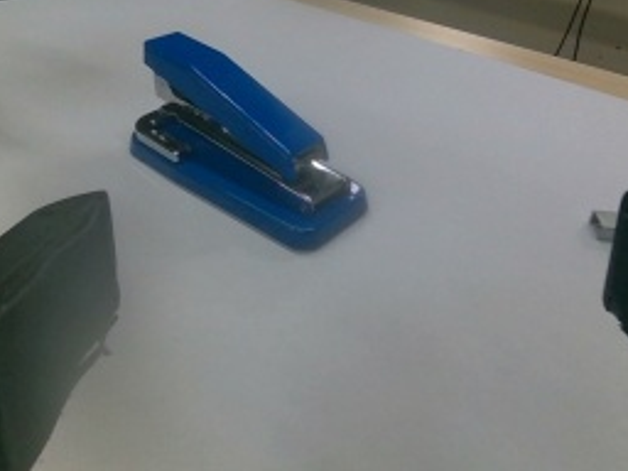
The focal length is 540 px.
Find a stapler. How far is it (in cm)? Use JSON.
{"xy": [222, 141], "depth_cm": 26.1}
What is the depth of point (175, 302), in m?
0.205
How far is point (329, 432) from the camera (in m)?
0.163
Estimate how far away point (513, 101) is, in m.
0.355
